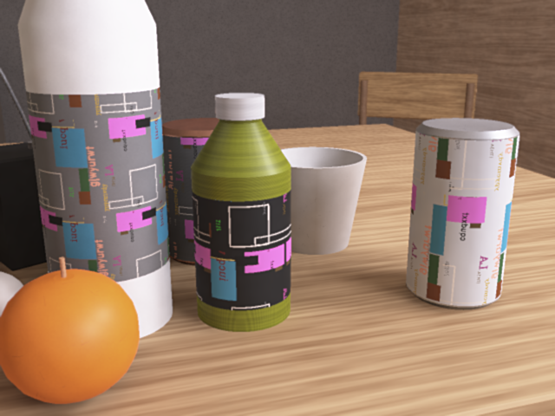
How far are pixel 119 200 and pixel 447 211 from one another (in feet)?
0.674

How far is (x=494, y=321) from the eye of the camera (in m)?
0.390

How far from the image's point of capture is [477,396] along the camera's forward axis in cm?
31.0

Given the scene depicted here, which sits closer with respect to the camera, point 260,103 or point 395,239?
point 260,103

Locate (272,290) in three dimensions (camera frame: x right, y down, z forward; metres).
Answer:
(-0.003, 0.052, 0.375)

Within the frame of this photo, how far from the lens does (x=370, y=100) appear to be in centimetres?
223.3

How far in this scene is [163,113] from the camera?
11.141ft

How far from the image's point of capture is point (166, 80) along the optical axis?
3.355m

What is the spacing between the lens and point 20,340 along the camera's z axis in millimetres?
276

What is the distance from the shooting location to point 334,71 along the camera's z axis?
12.375 ft

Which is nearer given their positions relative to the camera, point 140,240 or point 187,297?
point 140,240

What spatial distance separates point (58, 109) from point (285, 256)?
0.160 metres

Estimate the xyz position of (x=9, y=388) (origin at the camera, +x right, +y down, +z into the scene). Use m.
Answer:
(-0.143, 0.096, 0.318)

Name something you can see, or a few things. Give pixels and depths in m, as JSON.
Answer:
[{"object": "bottle", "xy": [242, 220], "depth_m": 0.355}]

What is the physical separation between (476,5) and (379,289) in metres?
3.179

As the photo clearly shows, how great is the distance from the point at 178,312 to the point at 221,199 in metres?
0.097

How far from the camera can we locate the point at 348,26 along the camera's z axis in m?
3.729

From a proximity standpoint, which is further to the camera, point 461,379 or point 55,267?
point 55,267
